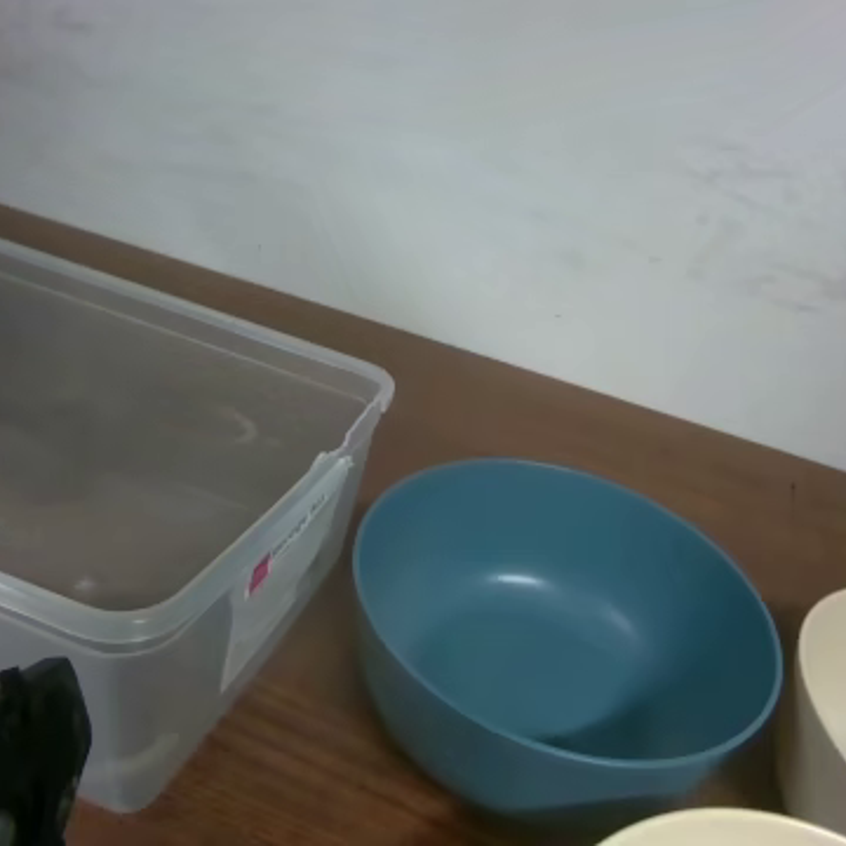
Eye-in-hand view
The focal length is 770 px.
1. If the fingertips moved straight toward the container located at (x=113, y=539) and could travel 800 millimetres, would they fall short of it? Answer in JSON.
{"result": false}
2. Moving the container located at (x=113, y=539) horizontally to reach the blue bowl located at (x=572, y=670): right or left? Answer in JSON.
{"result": "right"}
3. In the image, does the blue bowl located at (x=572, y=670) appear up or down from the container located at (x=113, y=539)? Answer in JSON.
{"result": "down"}
